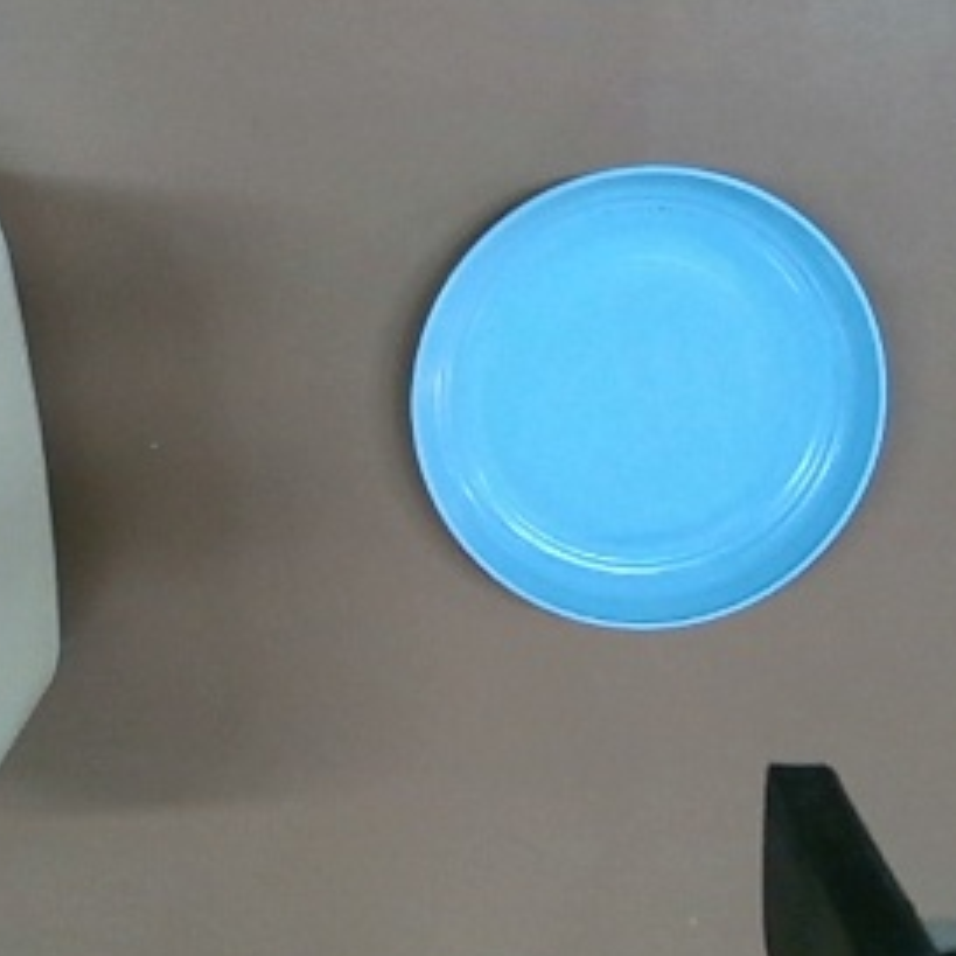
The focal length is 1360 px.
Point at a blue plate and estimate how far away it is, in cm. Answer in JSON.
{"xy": [646, 397], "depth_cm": 58.0}
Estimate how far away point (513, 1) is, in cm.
55.9
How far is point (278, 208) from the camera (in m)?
0.57
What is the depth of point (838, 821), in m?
0.13
